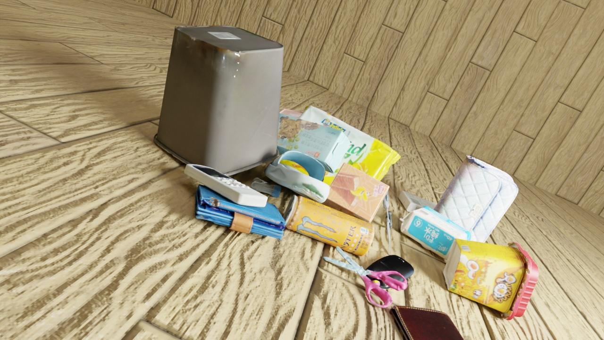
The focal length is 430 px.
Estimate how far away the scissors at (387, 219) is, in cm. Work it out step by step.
Opposite edges: (384, 197), (391, 254)
True size parallel to the image plane ≈ 11.4 cm
Size in the image = √((391 - 384)² + (254 - 197)²) = 57 px
Distance = focal length × true size / size in the image = 430 × 11.4 / 57 = 86.0 cm
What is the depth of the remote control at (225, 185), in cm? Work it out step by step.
Opposite edges: (185, 166), (265, 206)
True size parallel to the image plane ≈ 13.8 cm
Size in the image = √((265 - 185)² + (206 - 166)²) = 89 px
Distance = focal length × true size / size in the image = 430 × 13.8 / 89 = 66.7 cm
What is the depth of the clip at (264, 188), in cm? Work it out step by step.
Opposite edges: (252, 182), (280, 192)
True size parallel to the image plane ≈ 5.6 cm
Size in the image = √((280 - 252)² + (192 - 182)²) = 30 px
Distance = focal length × true size / size in the image = 430 × 5.6 / 30 = 80.3 cm
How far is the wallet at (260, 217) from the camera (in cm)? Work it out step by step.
Opposite edges: (195, 201), (284, 225)
True size parallel to the image plane ≈ 14.0 cm
Size in the image = √((284 - 195)² + (225 - 201)²) = 92 px
Distance = focal length × true size / size in the image = 430 × 14.0 / 92 = 65.4 cm
